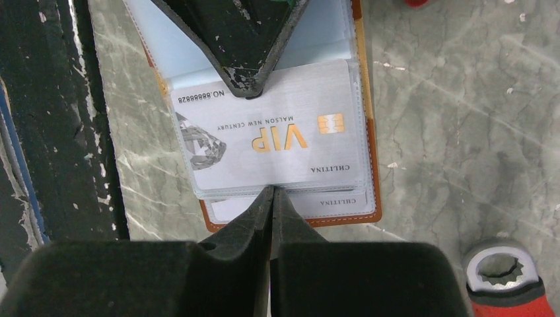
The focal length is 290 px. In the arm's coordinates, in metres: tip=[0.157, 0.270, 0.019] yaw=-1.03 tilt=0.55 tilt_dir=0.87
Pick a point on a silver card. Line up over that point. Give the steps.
Silver card: pixel (277, 142)
Spot straight below the gripper: (279, 182)
Offset right in the picture ≈ 0.003 m
Offset up in the picture ≈ 0.028 m
Picture right, in the arm's axes = (cos(yaw), sin(yaw)) = (cos(-1.03), sin(-1.03)) = (0.515, -0.857)
Picture up, in the arm's axes = (-sin(yaw), cos(yaw)) = (0.857, 0.515)
Move = offset right × picture right + offset up × picture up = 0.003 × (0.515, -0.857) + 0.028 × (0.857, 0.515) = (0.026, 0.012) m
Target = tip + move = (0.157, 0.270) + (0.026, 0.012) = (0.183, 0.282) m
Distance to move = √(0.026² + 0.012²) = 0.029 m
Lined up already (within 0.02 m)? 0.029 ≥ 0.02, so no
